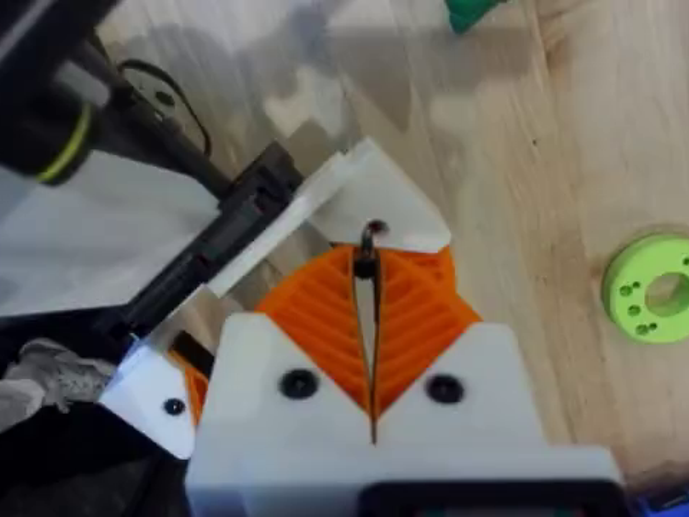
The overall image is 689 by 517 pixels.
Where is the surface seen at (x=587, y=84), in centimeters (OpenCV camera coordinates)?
(17.1, -12.3, 36.1)

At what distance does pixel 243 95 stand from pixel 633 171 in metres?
0.291

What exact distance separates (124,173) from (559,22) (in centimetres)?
31.3

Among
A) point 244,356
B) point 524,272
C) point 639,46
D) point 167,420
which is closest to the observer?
point 244,356

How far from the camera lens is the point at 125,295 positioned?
205 mm

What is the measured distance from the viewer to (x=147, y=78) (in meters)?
0.367

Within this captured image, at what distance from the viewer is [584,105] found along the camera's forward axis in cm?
36.6

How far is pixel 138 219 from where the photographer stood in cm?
16.8

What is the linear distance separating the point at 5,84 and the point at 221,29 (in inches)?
12.14

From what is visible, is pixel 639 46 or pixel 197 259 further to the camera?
pixel 639 46

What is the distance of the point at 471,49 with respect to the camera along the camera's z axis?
0.356 metres

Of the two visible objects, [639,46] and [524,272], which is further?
[524,272]

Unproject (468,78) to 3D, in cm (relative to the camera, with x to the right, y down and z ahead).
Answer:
(8.7, -12.6, 36.2)

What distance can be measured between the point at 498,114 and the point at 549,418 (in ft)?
0.892

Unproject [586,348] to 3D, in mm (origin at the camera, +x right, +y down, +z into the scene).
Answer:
(204, 76, 436)

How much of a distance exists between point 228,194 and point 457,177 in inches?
8.88

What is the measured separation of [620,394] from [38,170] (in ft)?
1.580

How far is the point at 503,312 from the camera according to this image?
42.6 cm

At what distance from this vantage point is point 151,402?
9.84 inches

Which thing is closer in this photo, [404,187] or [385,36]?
[404,187]

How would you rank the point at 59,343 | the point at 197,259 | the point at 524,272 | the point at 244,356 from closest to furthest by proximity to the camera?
the point at 244,356 < the point at 197,259 < the point at 524,272 < the point at 59,343

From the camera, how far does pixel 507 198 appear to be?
392 millimetres

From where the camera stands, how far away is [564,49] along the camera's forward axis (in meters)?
0.353
